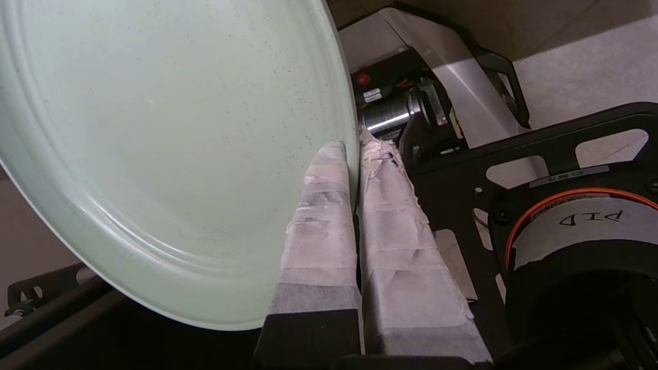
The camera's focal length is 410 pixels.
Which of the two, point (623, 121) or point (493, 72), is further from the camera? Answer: Looks like point (493, 72).
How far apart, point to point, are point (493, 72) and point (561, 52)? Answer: Around 203mm.
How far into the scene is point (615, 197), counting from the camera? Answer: It's roughly 227mm from the lens.
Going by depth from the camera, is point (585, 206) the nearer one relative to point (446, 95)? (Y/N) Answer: Y
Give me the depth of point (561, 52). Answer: Somewhere near 943mm.
